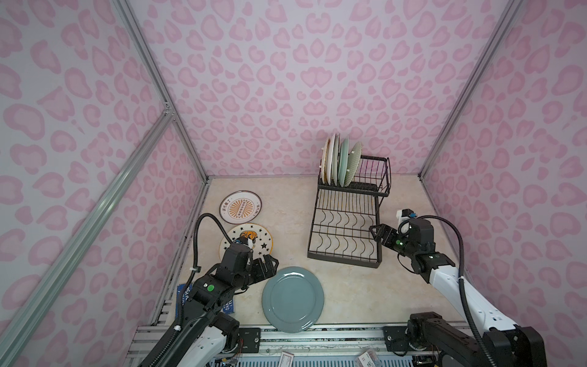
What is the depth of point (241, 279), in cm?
61.6
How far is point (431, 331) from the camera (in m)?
0.61
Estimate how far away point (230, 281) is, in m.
0.57
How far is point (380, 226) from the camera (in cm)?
77.8
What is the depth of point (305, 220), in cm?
104.8
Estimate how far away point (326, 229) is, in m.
0.99
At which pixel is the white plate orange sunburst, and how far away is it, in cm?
(237, 207), 109.4 cm
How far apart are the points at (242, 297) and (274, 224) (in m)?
0.33
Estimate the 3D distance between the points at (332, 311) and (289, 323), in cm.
15.8
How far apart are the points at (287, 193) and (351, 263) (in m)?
0.46
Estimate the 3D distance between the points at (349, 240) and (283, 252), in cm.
28.1
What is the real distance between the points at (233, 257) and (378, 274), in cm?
58.5
